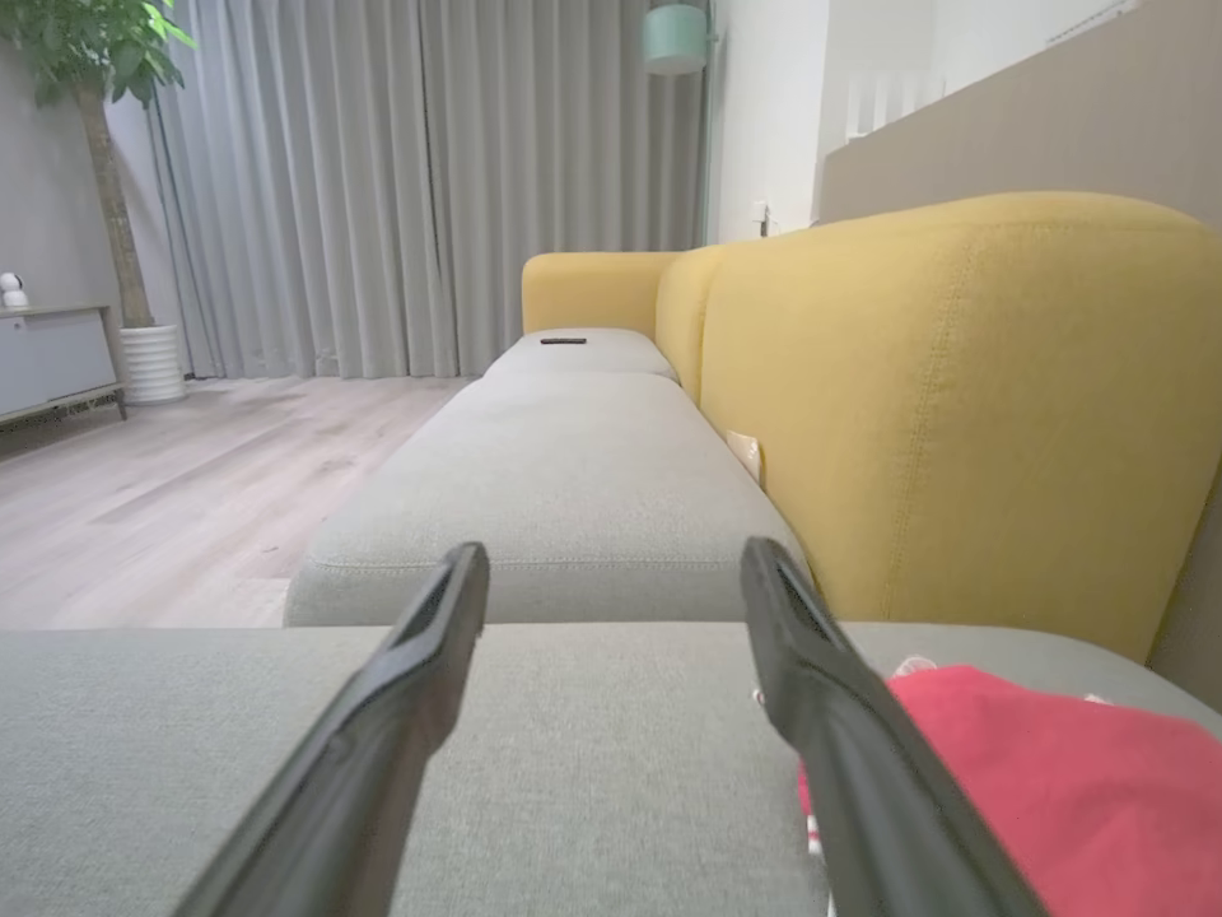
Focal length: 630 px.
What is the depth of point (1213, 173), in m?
0.55
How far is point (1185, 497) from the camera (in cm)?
53.3
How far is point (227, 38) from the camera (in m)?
3.14
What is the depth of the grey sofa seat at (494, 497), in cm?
75.9
